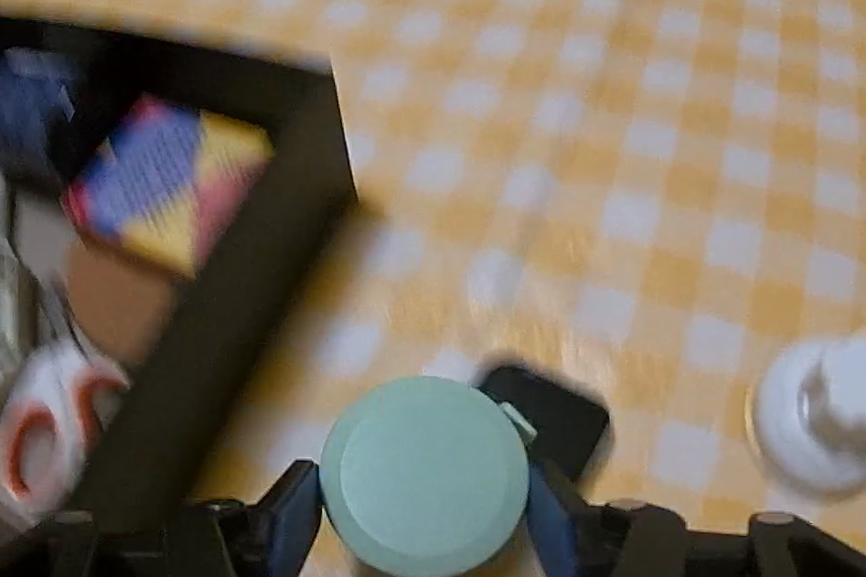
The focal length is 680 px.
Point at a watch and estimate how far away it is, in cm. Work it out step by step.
Location: (552, 414)
Endpoints: (484, 368), (599, 450)
Span in pixels = sqrt((599 - 484)**2 + (450 - 368)**2) = 141 px
Real span ~ 4.4 cm
Depth = focal length * real span / span in pixels = 680 * 4.4 / 141 = 21.2 cm
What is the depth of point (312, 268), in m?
0.249
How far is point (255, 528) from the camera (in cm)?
10.0
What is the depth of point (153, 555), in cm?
8.6
